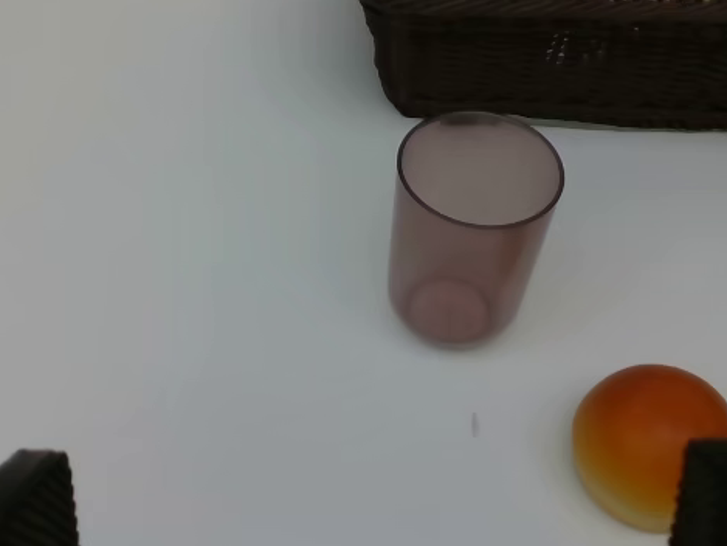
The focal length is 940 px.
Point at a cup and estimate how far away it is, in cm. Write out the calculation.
Position in the image: (481, 177)
Edge pixels: (467, 344), (484, 114)
Span in pixels = √((484 − 467)² + (344 − 114)²) = 231 px
Actual span ≈ 10.9 cm
Distance = focal length × actual span ÷ span in pixels = 940 × 10.9 ÷ 231 = 44.4 cm
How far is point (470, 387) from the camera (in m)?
0.445
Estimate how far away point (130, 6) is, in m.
0.622
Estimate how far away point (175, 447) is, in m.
0.418
